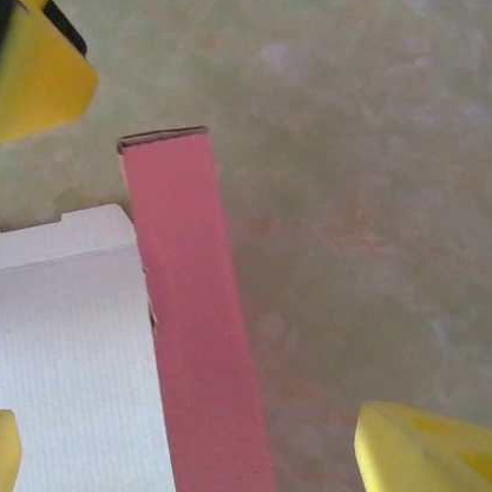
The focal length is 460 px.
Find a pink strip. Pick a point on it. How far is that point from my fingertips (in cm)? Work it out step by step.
Where the fingertips would meet: pixel (187, 427), depth: about 9.3 cm
Pink strip: pixel (221, 458), depth: about 12.7 cm
Forward = object depth - fingertip depth = 12.7 - 9.3 = 3.4 cm
Right of the fingertips: about 1.0 cm
Down from the fingertips: about 2.2 cm
Straight-line distance = sqrt(forward^2 + right^2 + down^2) = sqrt(3.4^2 + 1.0^2 + 2.2^2) = 4.2 cm
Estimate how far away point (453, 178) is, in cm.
25.7
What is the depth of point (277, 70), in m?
0.280
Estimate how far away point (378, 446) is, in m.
0.084
